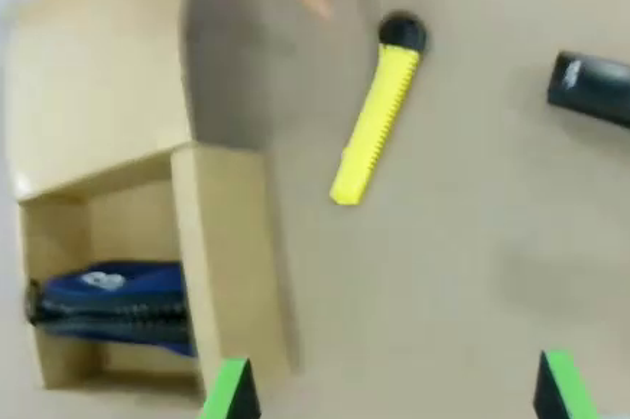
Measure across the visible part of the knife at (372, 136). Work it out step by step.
Actual span ≈ 14.4 cm
Edge pixels: (352, 205), (410, 13)
Span in the image = √((410 − 352)² + (205 − 13)²) = 201 px
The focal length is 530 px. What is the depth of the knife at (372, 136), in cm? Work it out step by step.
Distance = focal length × actual span / span in the image = 530 × 14.4 / 201 = 38.0 cm
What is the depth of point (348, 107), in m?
0.39
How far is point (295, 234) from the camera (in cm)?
40.0
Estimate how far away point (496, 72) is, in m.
0.35
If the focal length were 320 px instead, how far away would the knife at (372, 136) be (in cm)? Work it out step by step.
Distance = focal length × actual span / span in the image = 320 × 14.4 / 201 = 22.9 cm
